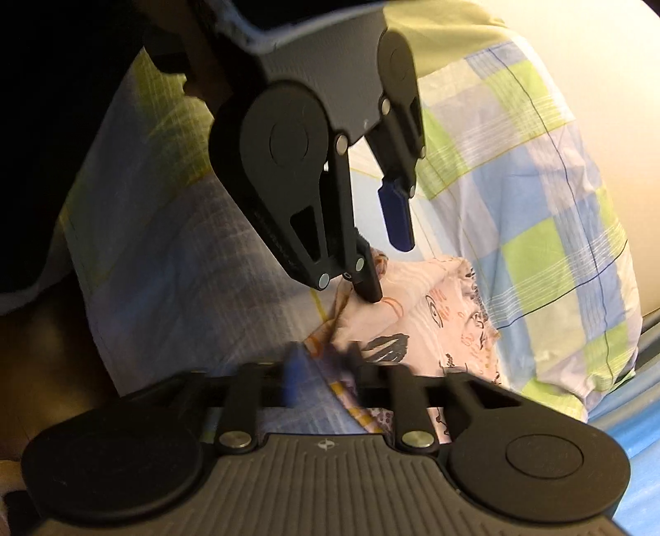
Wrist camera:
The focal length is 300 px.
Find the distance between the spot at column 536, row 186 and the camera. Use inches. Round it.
Around 20 inches.
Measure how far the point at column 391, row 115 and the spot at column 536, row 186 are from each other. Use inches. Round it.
Around 23 inches.
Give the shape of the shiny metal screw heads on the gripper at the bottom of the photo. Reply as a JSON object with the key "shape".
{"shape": "round"}
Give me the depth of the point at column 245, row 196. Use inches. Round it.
Around 4 inches.
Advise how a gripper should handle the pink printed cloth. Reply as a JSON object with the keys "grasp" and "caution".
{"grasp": "pinch a raised fold of the cloth between the fingertips", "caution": "lift gently so it does not drag the checked fabric beneath it"}
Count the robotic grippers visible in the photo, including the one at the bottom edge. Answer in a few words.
Two grippers
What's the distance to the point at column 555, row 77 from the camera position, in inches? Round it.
Around 18 inches.
